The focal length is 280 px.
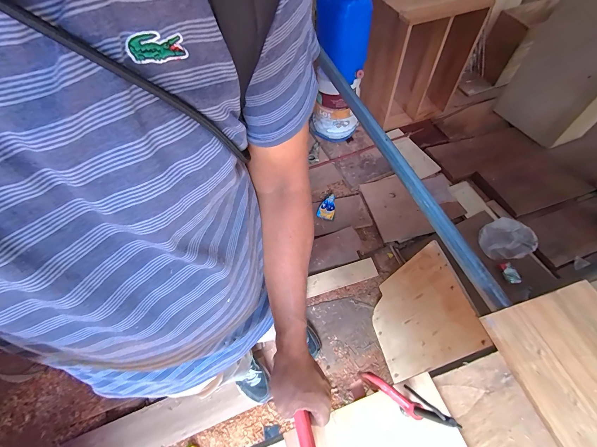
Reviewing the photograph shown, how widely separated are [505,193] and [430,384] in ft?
4.40

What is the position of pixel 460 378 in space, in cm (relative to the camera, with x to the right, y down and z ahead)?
(28.1, 27.0, 48.1)

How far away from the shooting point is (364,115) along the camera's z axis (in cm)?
94.2

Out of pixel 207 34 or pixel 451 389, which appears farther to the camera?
pixel 451 389

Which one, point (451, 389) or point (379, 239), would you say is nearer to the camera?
point (451, 389)

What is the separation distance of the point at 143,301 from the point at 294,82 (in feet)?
0.72

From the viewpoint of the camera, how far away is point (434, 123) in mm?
1757

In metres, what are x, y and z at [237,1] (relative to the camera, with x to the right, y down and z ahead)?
(-0.035, -0.127, 0.158)

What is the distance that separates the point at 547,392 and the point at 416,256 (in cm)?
58.2

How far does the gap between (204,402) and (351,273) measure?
78.7cm

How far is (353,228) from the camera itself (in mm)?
1405

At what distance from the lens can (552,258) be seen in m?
1.29

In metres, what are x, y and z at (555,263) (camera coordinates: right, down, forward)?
(1.185, 0.183, 1.280)

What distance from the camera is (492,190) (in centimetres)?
142.9

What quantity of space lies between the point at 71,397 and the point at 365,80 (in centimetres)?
204.7

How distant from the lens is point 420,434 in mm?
430

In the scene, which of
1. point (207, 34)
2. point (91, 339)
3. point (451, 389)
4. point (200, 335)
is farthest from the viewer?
point (451, 389)

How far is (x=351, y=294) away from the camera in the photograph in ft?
4.16

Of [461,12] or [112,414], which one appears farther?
[461,12]

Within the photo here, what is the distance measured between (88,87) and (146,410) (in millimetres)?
1251

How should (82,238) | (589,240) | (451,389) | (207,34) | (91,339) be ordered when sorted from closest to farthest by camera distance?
(207,34) < (82,238) < (91,339) < (451,389) < (589,240)

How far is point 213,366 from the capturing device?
43.5cm

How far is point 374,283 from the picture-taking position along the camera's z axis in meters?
1.28
